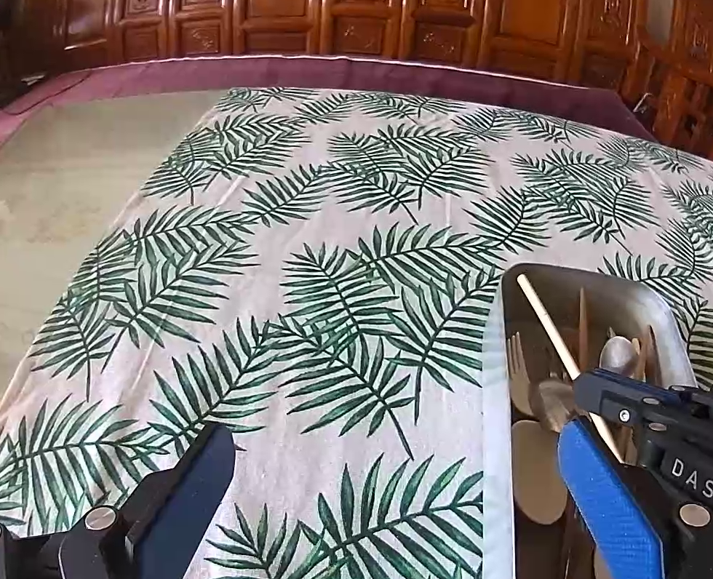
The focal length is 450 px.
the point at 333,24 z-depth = 1100 millimetres
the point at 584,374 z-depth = 197 millimetres
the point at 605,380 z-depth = 182 millimetres
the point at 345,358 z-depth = 278 millimetres
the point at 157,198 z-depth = 404 millimetres
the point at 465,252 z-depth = 354 millimetres
